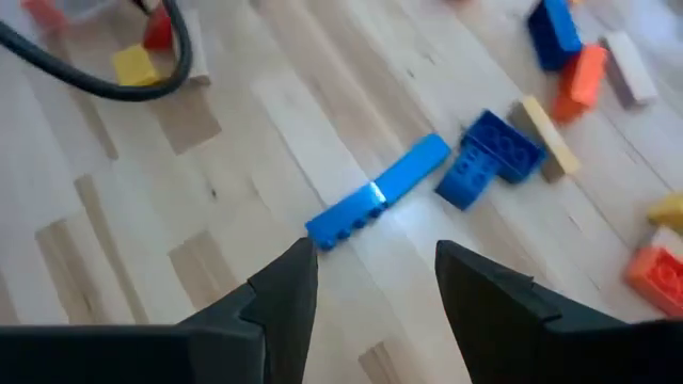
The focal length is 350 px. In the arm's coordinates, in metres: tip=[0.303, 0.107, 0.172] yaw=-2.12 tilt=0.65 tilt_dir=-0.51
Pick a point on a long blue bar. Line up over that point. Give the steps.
Long blue bar: at (380, 203)
Going straight down, the gripper lands at: (366, 279)
Error right in the picture ≈ 0.011 m
Error up in the picture ≈ 0.060 m
Picture right, in the arm's axes = (cos(yaw), sin(yaw)) = (cos(-2.12), sin(-2.12)) = (-0.522, -0.853)
Picture up, in the arm's axes = (-sin(yaw), cos(yaw)) = (0.853, -0.522)
Move = error right × picture right + error up × picture up = 0.011 × (-0.522, -0.853) + 0.060 × (0.853, -0.522) = (0.045, -0.041) m
Goal = tip + move = (0.303, 0.107) + (0.045, -0.041) = (0.348, 0.066) m
Length of the move = √(0.045² + (-0.041)²) = 0.061 m
Lined up before the move (within 0.02 m)? 0.061 ≥ 0.02, so no
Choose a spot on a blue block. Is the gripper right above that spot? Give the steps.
Blue block: at (491, 160)
Going straight down, the gripper lands at: (366, 279)
Error right in the picture ≈ 0.106 m
Error up in the picture ≈ 0.097 m
Picture right, in the arm's axes = (cos(yaw), sin(yaw)) = (cos(-2.12), sin(-2.12)) = (-0.522, -0.853)
Picture up, in the arm's axes = (-sin(yaw), cos(yaw)) = (0.853, -0.522)
Move = error right × picture right + error up × picture up = 0.106 × (-0.522, -0.853) + 0.097 × (0.853, -0.522) = (0.027, -0.141) m
Goal = tip + move = (0.303, 0.107) + (0.027, -0.141) = (0.330, -0.034) m
Length of the move = √(0.027² + (-0.141)²) = 0.144 m
Lined up (within 0.02 m)? 0.144 ≥ 0.02, so no
